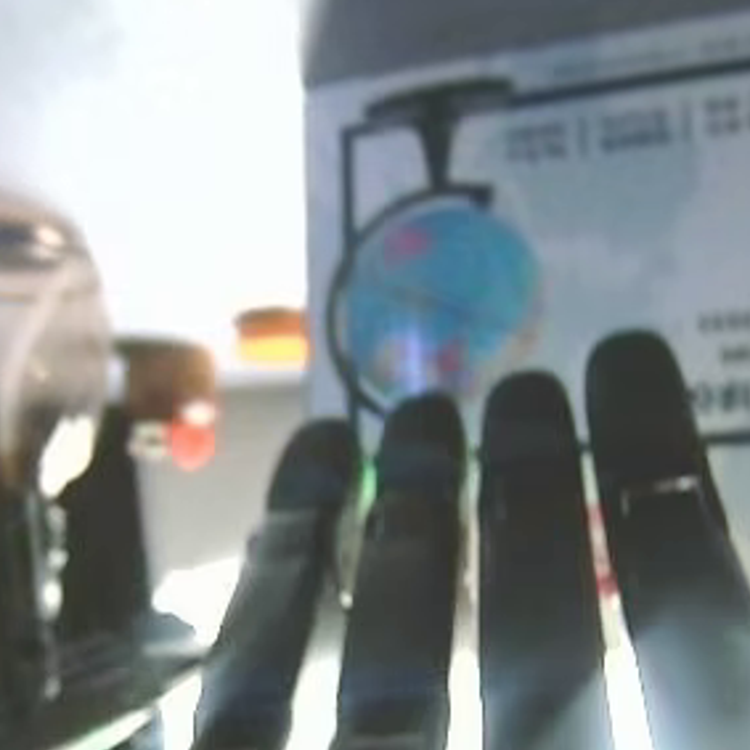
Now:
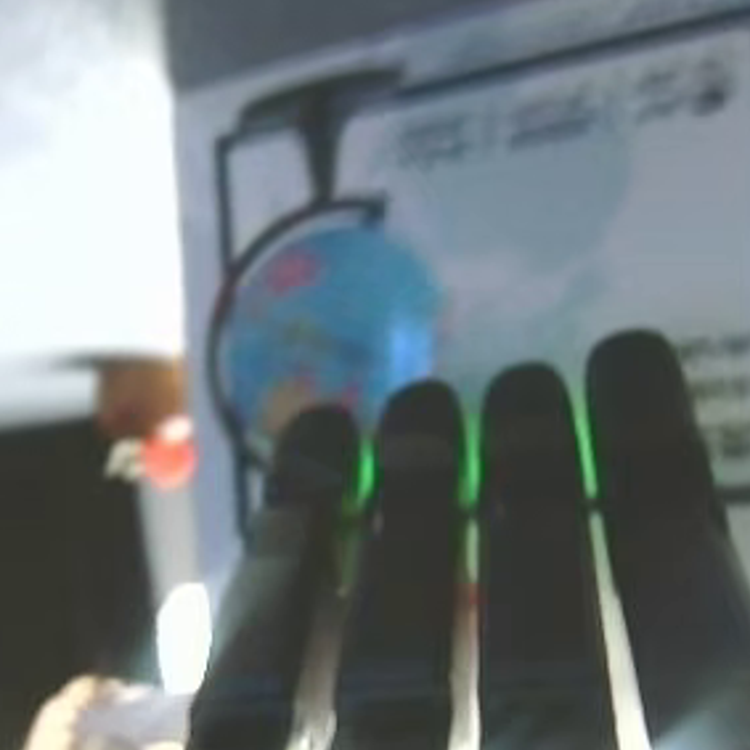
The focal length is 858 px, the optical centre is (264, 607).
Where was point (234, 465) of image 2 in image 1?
[345, 406]
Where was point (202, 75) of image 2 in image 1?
[333, 74]
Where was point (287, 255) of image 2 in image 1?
[403, 231]
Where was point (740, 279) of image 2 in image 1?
out of view
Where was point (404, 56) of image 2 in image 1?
[513, 71]
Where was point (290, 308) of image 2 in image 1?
[404, 274]
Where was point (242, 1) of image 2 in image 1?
[389, 14]
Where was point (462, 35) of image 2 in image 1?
[562, 58]
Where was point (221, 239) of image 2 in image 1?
[343, 214]
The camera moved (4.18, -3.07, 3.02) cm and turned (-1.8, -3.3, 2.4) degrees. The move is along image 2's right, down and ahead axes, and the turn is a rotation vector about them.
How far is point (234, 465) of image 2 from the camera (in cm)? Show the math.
Same point in image 1: (345, 406)
Lens distortion: small
Without the rotation = (345, 406) rotated by (1.8, 3.3, -2.4) degrees = (387, 372)
Shift in x = 387 - 234 = 153 px
Pixels from centre = 387 - 264 = 123 px
Depth = (focal length · move right - pixels from centre · move ahead) / shift = (858 · 4.18 - 123 · 3.02) / 153 = (3586.44 - 371.46) / 153 = 3214.98 / 153 = 21.0 cm
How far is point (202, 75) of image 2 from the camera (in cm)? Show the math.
Same point in image 1: (333, 74)
Lens distortion: small
Without the rotation = (333, 74) rotated by (1.8, 3.3, -2.4) degrees = (361, 29)
Shift in x = 361 - 202 = 159 px
Pixels from centre = 361 - 264 = 97 px
Depth = (focal length · move right - pixels from centre · move ahead) / shift = (858 · 4.18 - 97 · 3.02) / 159 = (3586.44 - 292.94) / 159 = 3293.5 / 159 = 20.7 cm
